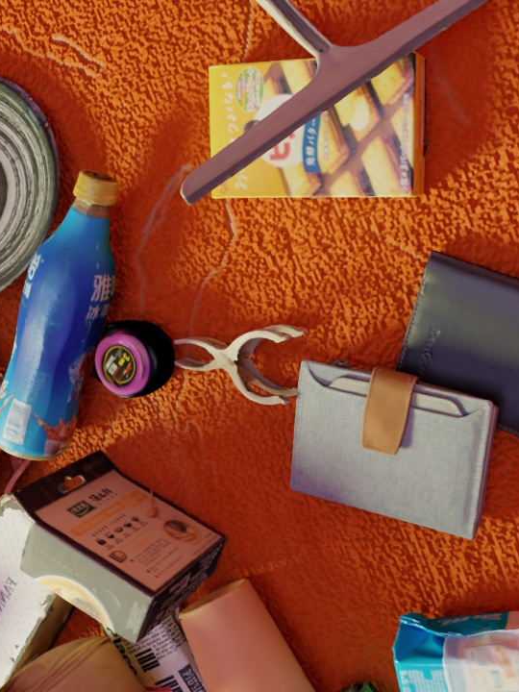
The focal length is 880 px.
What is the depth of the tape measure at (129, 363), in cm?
65.2
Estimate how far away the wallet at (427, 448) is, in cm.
57.8
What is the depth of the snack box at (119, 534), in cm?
64.1
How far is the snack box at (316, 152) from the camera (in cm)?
57.0
